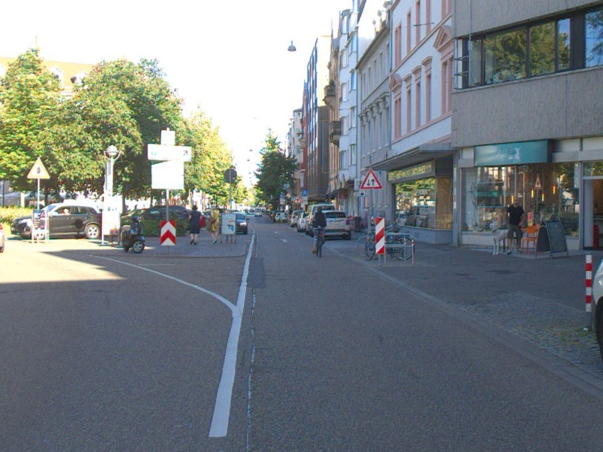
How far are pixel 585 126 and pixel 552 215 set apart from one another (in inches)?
132

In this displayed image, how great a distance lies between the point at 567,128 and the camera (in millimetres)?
28521

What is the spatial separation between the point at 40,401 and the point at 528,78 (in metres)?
25.6

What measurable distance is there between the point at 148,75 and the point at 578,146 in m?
38.4

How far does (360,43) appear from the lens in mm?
67405

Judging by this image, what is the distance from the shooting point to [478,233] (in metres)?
32.9

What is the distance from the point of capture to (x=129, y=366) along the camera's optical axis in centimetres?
881

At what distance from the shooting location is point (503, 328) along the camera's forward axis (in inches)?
450

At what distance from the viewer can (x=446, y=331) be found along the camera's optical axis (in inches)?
441

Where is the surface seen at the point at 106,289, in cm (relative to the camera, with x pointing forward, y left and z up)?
(1688, 360, -112)

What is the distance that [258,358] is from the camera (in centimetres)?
931

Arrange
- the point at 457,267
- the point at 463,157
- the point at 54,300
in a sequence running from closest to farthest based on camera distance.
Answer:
the point at 54,300 → the point at 457,267 → the point at 463,157

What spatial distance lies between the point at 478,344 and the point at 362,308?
12.5 ft

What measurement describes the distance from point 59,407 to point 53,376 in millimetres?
1319

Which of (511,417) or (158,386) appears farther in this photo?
(158,386)

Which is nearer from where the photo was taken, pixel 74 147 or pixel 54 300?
pixel 54 300

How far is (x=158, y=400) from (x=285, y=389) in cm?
106

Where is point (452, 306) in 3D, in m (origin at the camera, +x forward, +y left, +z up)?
(14.30, -2.41, -1.22)

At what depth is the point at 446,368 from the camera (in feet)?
28.5

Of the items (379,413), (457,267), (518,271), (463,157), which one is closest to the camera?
(379,413)

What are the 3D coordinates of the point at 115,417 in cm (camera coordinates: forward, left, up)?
(665, 135, -133)

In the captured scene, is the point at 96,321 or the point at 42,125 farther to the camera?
the point at 42,125

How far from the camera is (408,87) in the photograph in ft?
152
